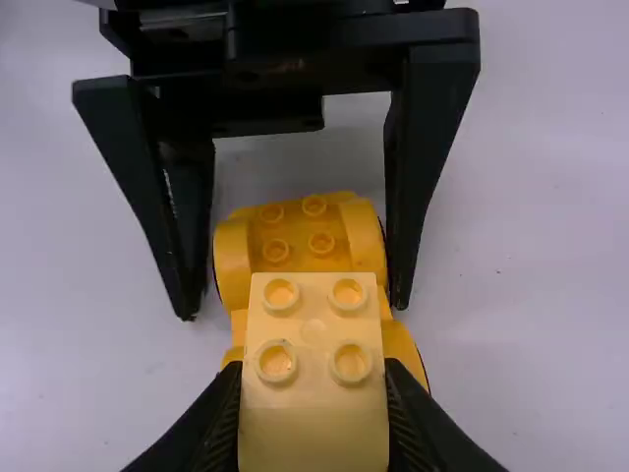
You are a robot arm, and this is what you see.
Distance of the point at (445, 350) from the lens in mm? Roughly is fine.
~135 millimetres
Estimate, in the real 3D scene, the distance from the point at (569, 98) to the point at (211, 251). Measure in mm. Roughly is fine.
~193 millimetres
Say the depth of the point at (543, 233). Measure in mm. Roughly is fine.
~156 millimetres
